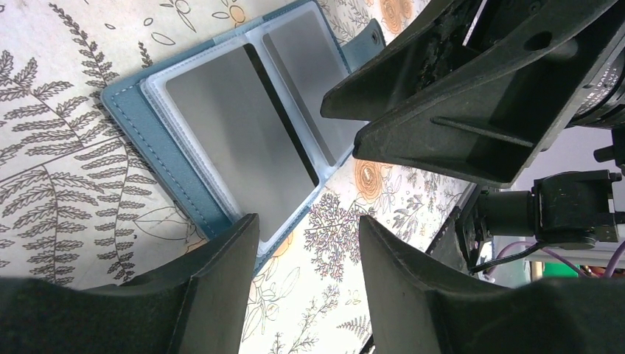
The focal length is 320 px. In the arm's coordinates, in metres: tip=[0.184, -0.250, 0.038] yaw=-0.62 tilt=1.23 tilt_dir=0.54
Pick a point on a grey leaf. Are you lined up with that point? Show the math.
Grey leaf: pixel (35, 110)
Going straight down, the gripper lands at: (276, 221)
Offset right in the image: about -0.098 m
Offset up in the image: about 0.033 m
Image right, in the arm's axes = (cos(yaw), sin(yaw)) = (cos(-0.62), sin(-0.62)) = (0.814, -0.581)
Image up, in the arm's axes = (-sin(yaw), cos(yaw)) = (0.581, 0.814)
Move = offset right * image right + offset up * image up = -0.098 * (0.814, -0.581) + 0.033 * (0.581, 0.814) = (-0.061, 0.084) m
Target = tip + move = (0.184, -0.250) + (-0.061, 0.084) = (0.123, -0.166) m
Distance to move = sqrt((-0.061)^2 + 0.084^2) = 0.104 m
Lined up (within 0.02 m)? 0.104 >= 0.02, so no
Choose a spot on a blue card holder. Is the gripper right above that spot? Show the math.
Blue card holder: pixel (135, 97)
Going straight down, the gripper lands at: (276, 221)
Offset right in the image: about -0.072 m
Offset up in the image: about 0.044 m
Image right, in the arm's axes = (cos(yaw), sin(yaw)) = (cos(-0.62), sin(-0.62)) = (0.814, -0.581)
Image up, in the arm's axes = (-sin(yaw), cos(yaw)) = (0.581, 0.814)
Move = offset right * image right + offset up * image up = -0.072 * (0.814, -0.581) + 0.044 * (0.581, 0.814) = (-0.033, 0.078) m
Target = tip + move = (0.184, -0.250) + (-0.033, 0.078) = (0.151, -0.172) m
Distance to move = sqrt((-0.033)^2 + 0.078^2) = 0.085 m
Lined up (within 0.02 m)? 0.085 >= 0.02, so no
